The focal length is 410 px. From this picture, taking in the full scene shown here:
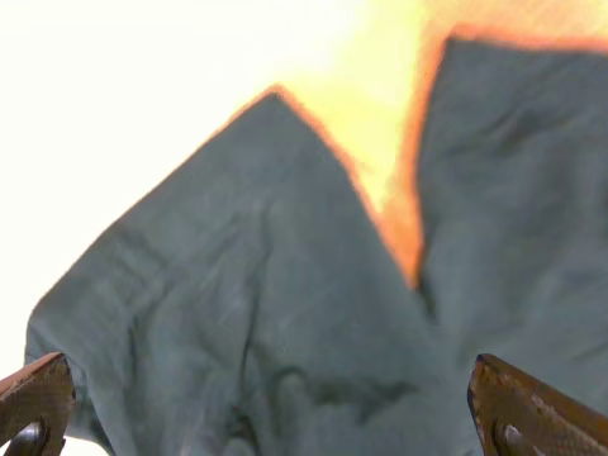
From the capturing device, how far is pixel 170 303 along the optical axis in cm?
26.2

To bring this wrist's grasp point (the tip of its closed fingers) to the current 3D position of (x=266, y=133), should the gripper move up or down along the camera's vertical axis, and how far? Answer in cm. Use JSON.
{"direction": "up", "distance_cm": 9.7}

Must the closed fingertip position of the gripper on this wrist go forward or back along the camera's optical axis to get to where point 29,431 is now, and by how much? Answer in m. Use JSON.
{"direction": "back", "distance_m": 0.017}

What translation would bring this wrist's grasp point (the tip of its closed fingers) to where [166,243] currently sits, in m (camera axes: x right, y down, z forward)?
(-0.081, -0.024, 0.166)

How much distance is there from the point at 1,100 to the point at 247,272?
18.2 cm

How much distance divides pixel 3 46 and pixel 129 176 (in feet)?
0.337

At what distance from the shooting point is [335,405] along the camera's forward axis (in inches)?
11.46

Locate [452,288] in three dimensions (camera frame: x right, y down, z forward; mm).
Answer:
(110, 45, 313)

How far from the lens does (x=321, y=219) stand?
0.287 metres

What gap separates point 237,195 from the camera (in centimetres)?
27.0

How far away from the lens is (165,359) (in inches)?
10.31

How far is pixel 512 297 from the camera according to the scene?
322mm

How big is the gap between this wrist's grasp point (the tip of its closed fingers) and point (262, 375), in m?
0.197

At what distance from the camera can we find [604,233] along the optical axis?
0.336 metres

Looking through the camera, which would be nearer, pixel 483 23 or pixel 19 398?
pixel 19 398

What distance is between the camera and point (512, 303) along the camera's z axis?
323 mm

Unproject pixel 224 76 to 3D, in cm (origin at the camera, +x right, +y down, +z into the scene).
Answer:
(-5.2, -9.9, 26.4)

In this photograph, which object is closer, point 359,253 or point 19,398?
point 19,398

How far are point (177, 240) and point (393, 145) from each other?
16.5cm

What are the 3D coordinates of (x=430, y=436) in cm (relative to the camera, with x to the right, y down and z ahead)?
(9.2, 15.3, 30.7)

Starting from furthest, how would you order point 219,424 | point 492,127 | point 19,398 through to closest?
point 492,127 > point 219,424 > point 19,398

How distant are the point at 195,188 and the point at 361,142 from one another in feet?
0.394

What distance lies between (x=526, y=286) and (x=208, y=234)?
0.242 meters

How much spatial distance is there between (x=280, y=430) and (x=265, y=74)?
241 mm

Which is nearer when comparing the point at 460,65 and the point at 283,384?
the point at 283,384

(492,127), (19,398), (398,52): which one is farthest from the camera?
(492,127)

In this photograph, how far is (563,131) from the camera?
1.097 feet
